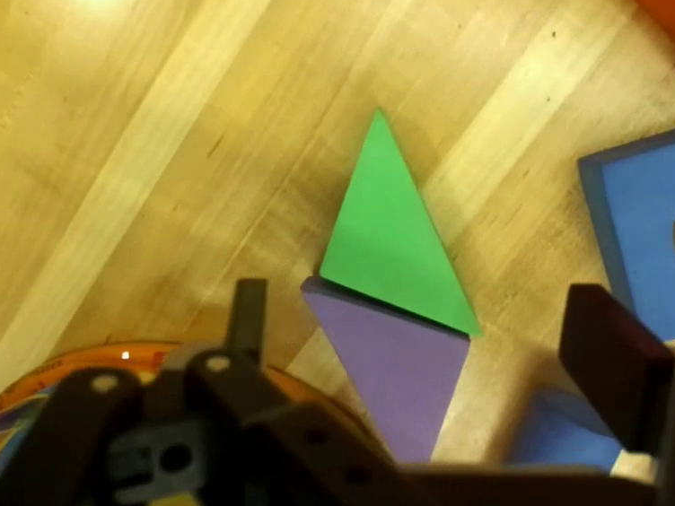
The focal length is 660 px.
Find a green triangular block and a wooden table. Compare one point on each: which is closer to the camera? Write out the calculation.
Green triangular block: pixel (396, 245), depth ~ 28.3 cm
Wooden table: pixel (156, 98), depth ~ 31.7 cm
Comparison: 28.3 < 31.7
Closer: green triangular block
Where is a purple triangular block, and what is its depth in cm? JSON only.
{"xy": [401, 376], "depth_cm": 29.1}
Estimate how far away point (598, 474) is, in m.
0.10
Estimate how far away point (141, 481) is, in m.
0.11
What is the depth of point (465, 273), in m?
0.31
